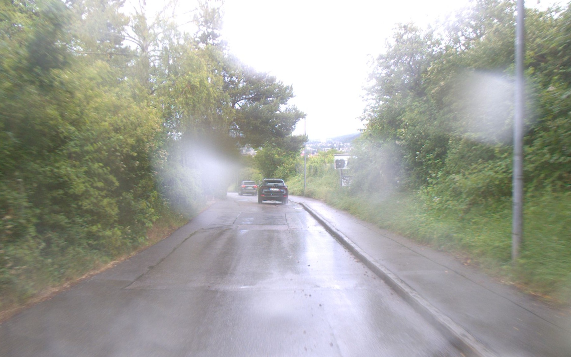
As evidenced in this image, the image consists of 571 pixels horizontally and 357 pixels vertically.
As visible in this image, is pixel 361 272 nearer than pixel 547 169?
Yes

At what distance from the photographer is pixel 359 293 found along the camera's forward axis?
724cm

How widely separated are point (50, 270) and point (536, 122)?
9074 millimetres

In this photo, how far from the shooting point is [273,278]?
8433mm

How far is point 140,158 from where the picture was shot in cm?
1192

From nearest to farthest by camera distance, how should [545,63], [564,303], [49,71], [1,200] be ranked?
1. [564,303]
2. [49,71]
3. [1,200]
4. [545,63]

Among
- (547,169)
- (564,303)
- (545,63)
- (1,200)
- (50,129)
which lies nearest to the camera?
(564,303)

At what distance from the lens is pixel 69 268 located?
7.92 meters

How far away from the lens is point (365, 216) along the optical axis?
57.4 feet

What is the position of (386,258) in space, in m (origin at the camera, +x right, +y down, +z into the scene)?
(1.76, 1.33, 9.33)

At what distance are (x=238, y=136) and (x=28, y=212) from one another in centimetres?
3167

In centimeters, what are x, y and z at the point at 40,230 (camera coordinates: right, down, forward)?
(-365, 74, 795)

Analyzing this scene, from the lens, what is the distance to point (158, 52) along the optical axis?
1609 centimetres

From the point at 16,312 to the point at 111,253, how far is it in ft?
13.4

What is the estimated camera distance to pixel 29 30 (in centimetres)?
607

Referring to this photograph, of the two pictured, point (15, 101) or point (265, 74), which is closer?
point (15, 101)

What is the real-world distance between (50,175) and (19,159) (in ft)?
1.54

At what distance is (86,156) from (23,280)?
3.71m

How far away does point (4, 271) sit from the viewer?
249 inches

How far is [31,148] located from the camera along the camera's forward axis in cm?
795

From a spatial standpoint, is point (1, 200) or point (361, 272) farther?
point (361, 272)

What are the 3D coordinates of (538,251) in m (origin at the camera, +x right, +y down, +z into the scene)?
(3.19, 0.88, 6.77)

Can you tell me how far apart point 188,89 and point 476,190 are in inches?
337
